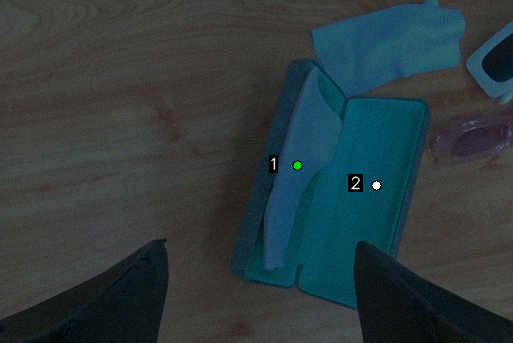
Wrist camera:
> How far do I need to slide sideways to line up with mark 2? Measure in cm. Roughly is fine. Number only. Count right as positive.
9
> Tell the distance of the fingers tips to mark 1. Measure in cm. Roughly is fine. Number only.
16
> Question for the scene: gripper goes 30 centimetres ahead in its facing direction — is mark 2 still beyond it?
no
